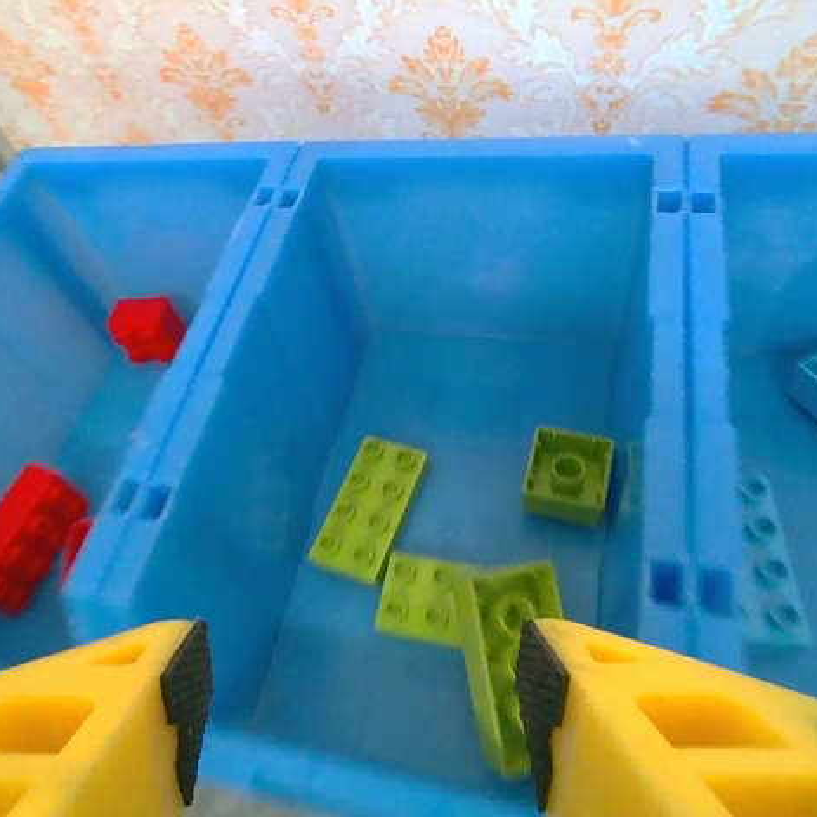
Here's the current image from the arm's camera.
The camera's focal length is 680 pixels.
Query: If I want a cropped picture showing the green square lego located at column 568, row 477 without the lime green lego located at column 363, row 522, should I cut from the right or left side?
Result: left
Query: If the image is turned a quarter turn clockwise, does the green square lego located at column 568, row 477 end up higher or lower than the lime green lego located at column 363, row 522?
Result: lower
